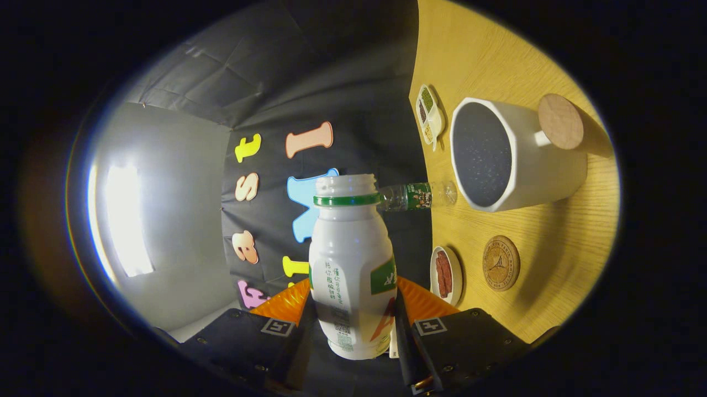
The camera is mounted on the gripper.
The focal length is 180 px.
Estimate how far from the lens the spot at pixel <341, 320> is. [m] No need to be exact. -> It's roughly 0.09 m from the lens.
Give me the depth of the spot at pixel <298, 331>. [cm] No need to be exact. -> I'd estimate 6 cm.
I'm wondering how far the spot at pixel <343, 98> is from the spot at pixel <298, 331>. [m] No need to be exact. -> My estimate is 0.96 m.
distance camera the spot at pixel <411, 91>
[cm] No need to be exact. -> About 58 cm from the camera.
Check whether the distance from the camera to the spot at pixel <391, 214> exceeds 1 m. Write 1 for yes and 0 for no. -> 0
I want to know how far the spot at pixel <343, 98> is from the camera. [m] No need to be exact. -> 0.74 m, roughly.
